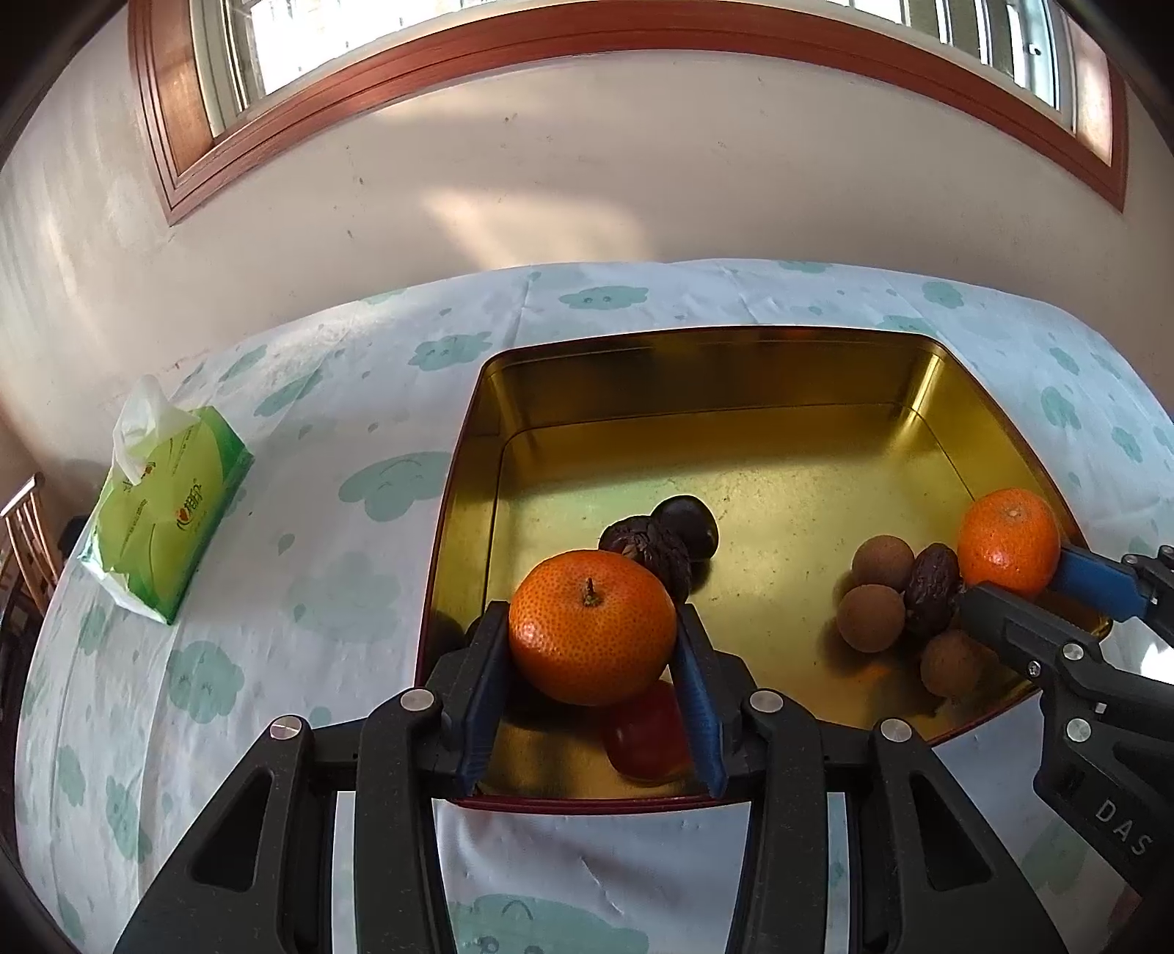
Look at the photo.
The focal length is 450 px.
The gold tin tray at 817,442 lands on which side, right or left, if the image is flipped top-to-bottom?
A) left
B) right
B)
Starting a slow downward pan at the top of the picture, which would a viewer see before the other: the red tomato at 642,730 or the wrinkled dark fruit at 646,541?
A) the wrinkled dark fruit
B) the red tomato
A)
